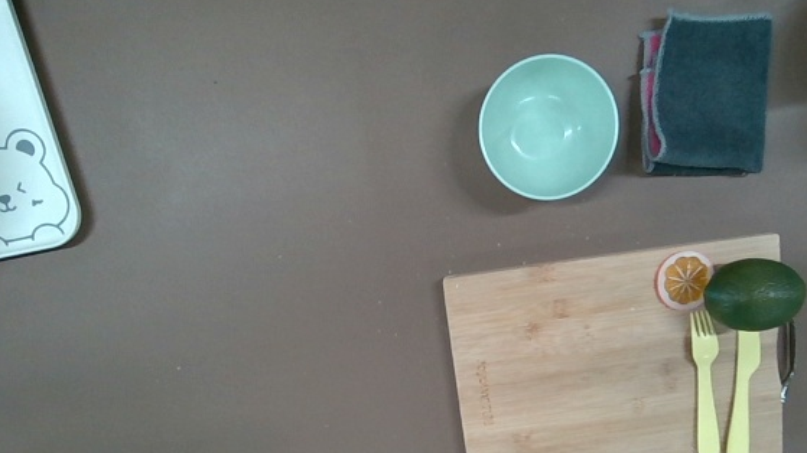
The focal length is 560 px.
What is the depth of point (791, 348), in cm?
56.8
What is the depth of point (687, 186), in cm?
54.0
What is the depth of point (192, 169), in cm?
53.0
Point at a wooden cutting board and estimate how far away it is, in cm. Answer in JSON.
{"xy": [575, 368], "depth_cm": 55.8}
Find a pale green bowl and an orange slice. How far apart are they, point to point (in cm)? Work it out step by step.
Pale green bowl: pixel (549, 114), depth: about 51.0 cm
Orange slice: pixel (683, 274), depth: about 53.8 cm
Offset in the image plane: about 19.8 cm
Depth offset = 53.8 - 51.0 = 2.8 cm
Distance = sqrt(offset in the image plane^2 + depth offset^2) = sqrt(19.8^2 + 2.8^2) = 20.0 cm
